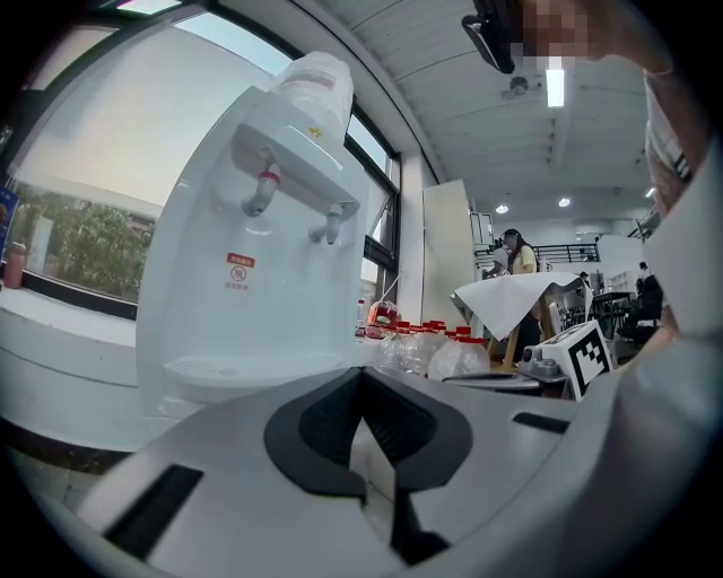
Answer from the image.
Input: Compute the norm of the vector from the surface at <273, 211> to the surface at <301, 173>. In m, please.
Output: 0.074
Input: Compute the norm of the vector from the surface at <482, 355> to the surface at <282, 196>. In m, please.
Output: 0.800
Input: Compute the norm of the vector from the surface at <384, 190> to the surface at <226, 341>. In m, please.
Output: 1.952
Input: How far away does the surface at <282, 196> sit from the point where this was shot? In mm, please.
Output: 226
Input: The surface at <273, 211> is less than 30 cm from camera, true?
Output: yes
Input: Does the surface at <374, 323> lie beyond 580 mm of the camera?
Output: yes
